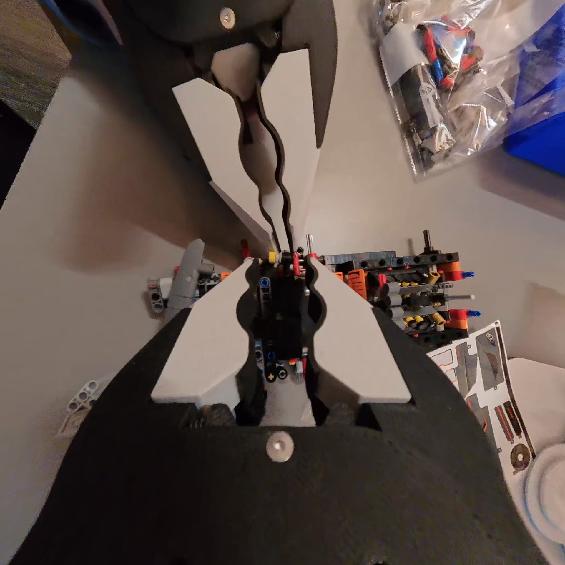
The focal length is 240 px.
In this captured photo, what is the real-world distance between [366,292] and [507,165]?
233 millimetres

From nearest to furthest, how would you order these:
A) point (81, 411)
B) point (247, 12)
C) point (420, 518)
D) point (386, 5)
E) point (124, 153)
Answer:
point (420, 518), point (247, 12), point (81, 411), point (124, 153), point (386, 5)

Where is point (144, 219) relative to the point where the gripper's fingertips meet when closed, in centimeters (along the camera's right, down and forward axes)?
(-10.5, -3.3, 2.8)

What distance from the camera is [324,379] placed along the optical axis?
0.229 feet

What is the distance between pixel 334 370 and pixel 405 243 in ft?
0.638

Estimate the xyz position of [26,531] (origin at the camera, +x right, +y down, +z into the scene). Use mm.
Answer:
(-162, 157, 150)

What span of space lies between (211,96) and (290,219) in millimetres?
71

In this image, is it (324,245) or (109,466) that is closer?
(109,466)

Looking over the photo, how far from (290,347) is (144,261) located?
125 mm

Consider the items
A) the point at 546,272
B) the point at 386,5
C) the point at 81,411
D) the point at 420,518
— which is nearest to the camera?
the point at 420,518

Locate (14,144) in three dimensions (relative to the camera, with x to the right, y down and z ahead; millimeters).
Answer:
(-278, -143, 247)

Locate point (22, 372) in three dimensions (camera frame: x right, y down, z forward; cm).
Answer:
(-17.2, 5.9, 15.7)

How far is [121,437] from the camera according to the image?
0.054 m

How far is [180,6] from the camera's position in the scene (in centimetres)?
9.1

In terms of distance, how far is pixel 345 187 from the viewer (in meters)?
0.216

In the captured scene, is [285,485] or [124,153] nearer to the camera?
[285,485]

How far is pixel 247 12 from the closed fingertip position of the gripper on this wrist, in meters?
0.110

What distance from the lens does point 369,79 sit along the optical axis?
230 mm

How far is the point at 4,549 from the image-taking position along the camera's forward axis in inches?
5.78

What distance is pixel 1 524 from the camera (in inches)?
5.82

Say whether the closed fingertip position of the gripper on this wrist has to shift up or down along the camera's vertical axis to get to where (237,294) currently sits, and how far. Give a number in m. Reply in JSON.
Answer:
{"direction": "down", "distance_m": 0.020}

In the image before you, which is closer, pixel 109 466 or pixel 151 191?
pixel 109 466

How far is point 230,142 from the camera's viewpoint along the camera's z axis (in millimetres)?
120

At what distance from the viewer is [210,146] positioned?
0.392ft

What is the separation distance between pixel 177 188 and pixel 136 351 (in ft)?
0.418

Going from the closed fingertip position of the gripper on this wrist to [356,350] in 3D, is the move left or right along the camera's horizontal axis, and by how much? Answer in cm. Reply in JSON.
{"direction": "right", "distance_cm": 2.3}

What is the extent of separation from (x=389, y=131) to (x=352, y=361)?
0.807 ft
